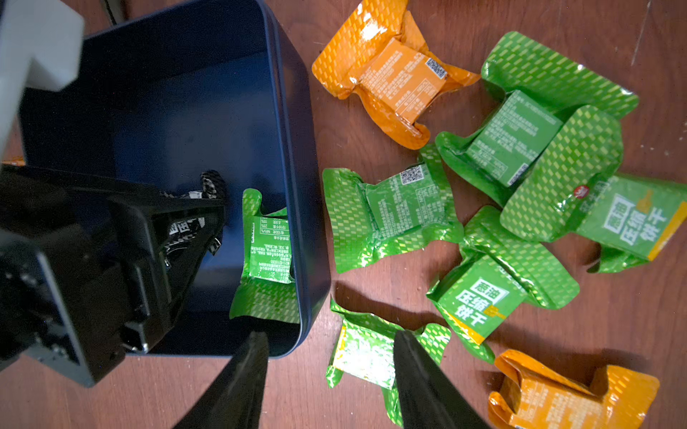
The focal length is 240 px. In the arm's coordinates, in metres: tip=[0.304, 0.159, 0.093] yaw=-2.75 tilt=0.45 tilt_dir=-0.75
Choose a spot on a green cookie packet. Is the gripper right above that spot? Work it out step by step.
Green cookie packet: pixel (266, 298)
Spot straight below the gripper: (358, 280)
Offset right in the image ≈ -0.060 m
Offset up in the image ≈ -0.009 m
Image right, in the arm's axes = (cos(yaw), sin(yaw)) = (cos(-2.75), sin(-2.75)) = (-0.924, -0.382)
Image up, in the arm's axes = (-sin(yaw), cos(yaw)) = (0.382, -0.924)
Move = offset right × image right + offset up × image up = -0.060 × (-0.924, -0.382) + (-0.009) × (0.382, -0.924) = (0.052, 0.031) m
New position = tip + move = (0.304, 0.159) + (0.052, 0.031) = (0.356, 0.190) m
Distance to move = √(0.052² + 0.031²) = 0.061 m
Lined up (within 0.02 m)? 0.061 ≥ 0.02, so no
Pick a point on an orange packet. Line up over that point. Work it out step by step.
Orange packet: pixel (378, 61)
Spot straight below the gripper: (358, 280)
Offset right in the image ≈ 0.012 m
Offset up in the image ≈ 0.132 m
Image right, in the arm's axes = (cos(yaw), sin(yaw)) = (cos(-2.75), sin(-2.75)) = (-0.924, -0.382)
Image up, in the arm's axes = (-sin(yaw), cos(yaw)) = (0.382, -0.924)
Move = offset right × image right + offset up × image up = 0.012 × (-0.924, -0.382) + 0.132 × (0.382, -0.924) = (0.039, -0.127) m
New position = tip + move = (0.304, 0.159) + (0.039, -0.127) = (0.343, 0.032) m
Distance to move = √(0.039² + (-0.127)²) = 0.133 m
Lined up to begin with (within 0.02 m)? 0.133 ≥ 0.02, so no
